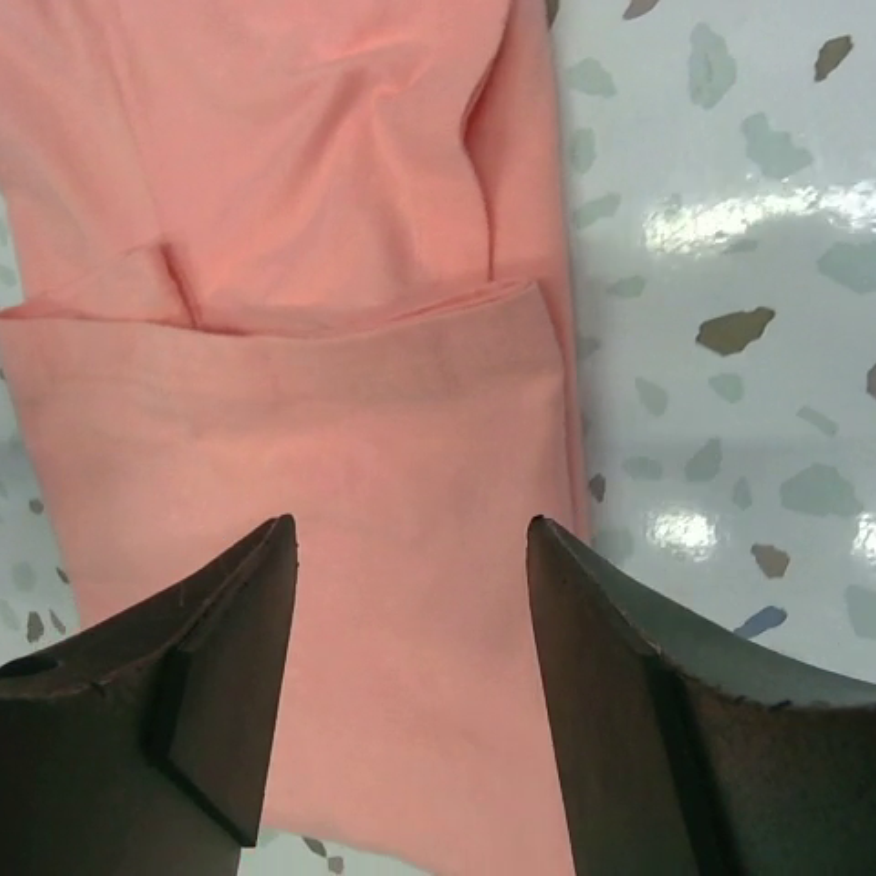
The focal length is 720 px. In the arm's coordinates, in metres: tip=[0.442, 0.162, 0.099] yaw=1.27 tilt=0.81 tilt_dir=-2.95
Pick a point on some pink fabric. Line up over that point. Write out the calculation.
Pink fabric: at (285, 210)
Spot straight below the gripper: (531, 462)
Gap right in the picture ≈ -0.087 m
Gap up in the picture ≈ 0.080 m
Picture right, in the arm's axes = (cos(yaw), sin(yaw)) = (cos(1.27), sin(1.27)) = (0.296, 0.955)
Picture up, in the arm's axes = (-sin(yaw), cos(yaw)) = (-0.955, 0.296)
Move = gap right * picture right + gap up * picture up = -0.087 * (0.296, 0.955) + 0.080 * (-0.955, 0.296) = (-0.102, -0.059) m
New position = tip + move = (0.442, 0.162) + (-0.102, -0.059) = (0.340, 0.103) m
Length of the move = sqrt((-0.102)^2 + (-0.059)^2) = 0.118 m
Already lined up (within 0.02 m)? 0.118 >= 0.02, so no
